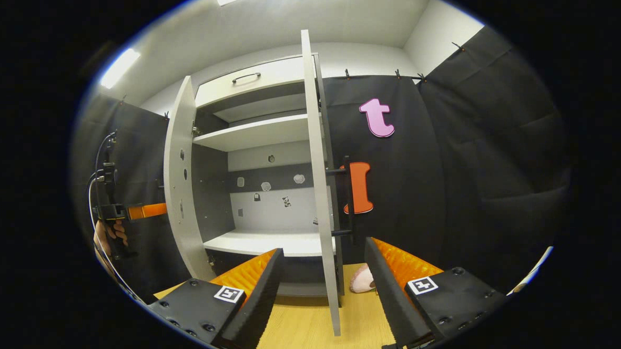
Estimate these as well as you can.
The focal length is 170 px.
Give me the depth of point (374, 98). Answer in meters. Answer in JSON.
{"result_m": 0.880}
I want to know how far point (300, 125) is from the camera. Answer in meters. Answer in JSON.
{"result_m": 0.518}
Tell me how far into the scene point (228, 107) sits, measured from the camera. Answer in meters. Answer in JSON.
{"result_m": 0.598}
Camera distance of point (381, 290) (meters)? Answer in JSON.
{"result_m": 0.076}
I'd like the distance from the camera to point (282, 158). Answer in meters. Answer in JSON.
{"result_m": 0.783}
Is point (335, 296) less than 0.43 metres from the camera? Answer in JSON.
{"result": true}
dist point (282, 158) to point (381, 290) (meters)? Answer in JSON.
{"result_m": 0.749}
